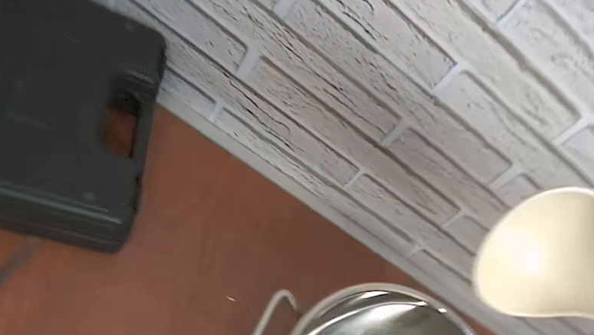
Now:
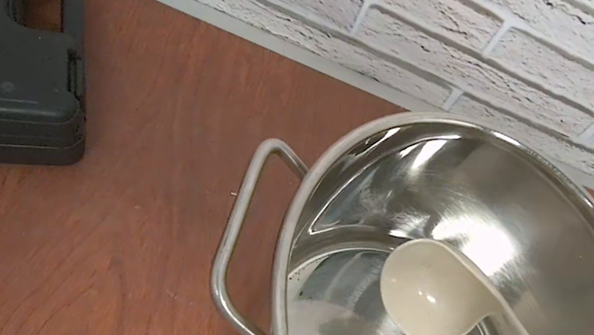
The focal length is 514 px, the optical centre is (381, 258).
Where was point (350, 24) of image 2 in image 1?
[345, 181]
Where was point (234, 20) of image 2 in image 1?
[255, 156]
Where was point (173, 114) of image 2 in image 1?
[195, 225]
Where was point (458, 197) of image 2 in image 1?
out of view
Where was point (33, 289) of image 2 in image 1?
out of view
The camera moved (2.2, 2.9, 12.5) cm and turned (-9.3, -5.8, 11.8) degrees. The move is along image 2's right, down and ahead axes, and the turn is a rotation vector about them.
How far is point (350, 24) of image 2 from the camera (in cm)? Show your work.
Same point in image 1: (345, 181)
Lens distortion: small, but non-square pixels can throw off triangulation
Depth by eye ≈ 52.3 cm
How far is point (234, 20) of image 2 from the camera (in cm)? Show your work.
Same point in image 1: (255, 156)
Lens distortion: small, but non-square pixels can throw off triangulation
Depth by eye ≈ 52.7 cm
